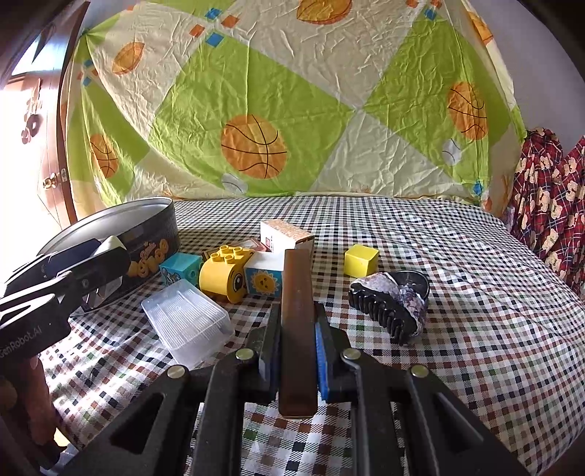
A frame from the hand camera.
Checking the surface at (281, 318) against the surface at (250, 227), the one with less depth is the surface at (281, 318).
In camera coordinates, the surface at (245, 275) has a depth of 20 centimetres.
In this image, the depth of the surface at (472, 192) is roughly 44 centimetres.
